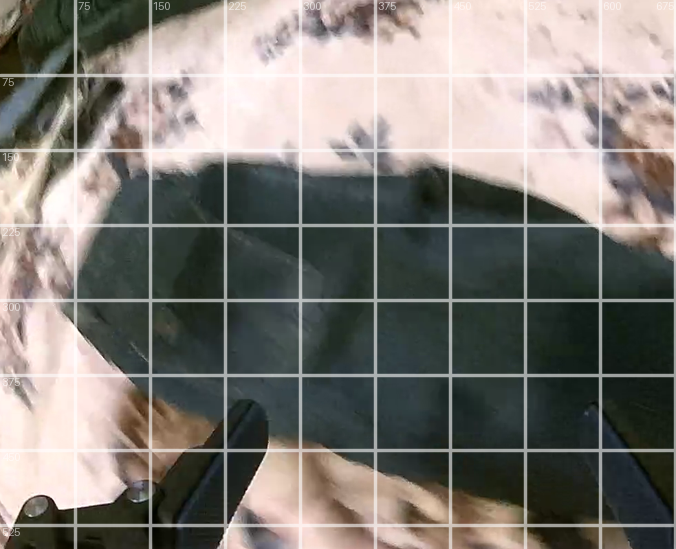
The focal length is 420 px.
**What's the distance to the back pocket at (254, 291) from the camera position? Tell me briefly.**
Maybe 26 cm.

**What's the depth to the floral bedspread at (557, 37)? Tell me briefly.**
It's roughly 31 cm from the lens.

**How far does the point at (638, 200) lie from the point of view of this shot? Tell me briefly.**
That's 23 cm.

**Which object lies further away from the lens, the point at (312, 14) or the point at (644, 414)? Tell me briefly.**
The point at (312, 14), I'd say.

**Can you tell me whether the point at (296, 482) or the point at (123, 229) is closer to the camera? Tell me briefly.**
The point at (296, 482) is nearer the lens.

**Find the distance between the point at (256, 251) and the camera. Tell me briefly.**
The point at (256, 251) sits about 27 cm away.

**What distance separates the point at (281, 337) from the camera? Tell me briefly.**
The depth is 25 cm.

